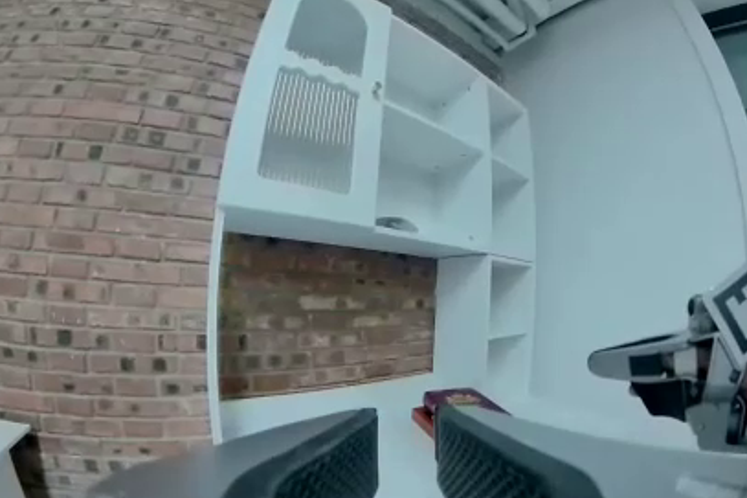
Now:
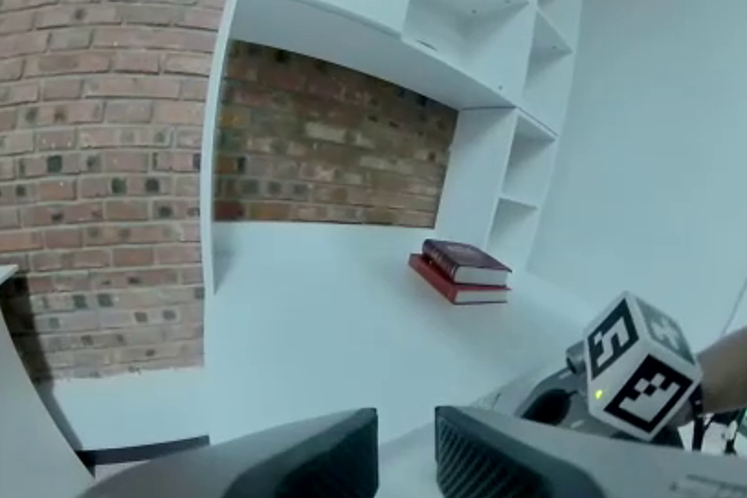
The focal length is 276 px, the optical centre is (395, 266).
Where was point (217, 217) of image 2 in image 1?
[223, 393]
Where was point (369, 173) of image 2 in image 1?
[363, 332]
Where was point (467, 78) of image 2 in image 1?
[438, 244]
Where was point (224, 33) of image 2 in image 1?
[217, 257]
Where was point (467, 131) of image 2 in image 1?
[448, 278]
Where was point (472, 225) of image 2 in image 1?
[468, 369]
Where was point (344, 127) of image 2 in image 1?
[335, 295]
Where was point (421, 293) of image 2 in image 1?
[427, 455]
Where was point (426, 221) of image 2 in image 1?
[424, 364]
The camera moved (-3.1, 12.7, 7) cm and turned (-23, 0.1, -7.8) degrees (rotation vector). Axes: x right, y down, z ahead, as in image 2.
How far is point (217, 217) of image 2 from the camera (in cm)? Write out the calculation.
In image 1: (223, 393)
Lens distortion: too large to triangulate
Estimated depth ≈ 65.1 cm
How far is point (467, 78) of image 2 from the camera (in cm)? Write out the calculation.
In image 1: (438, 244)
Lens distortion: too large to triangulate
Estimated depth ≈ 56.2 cm
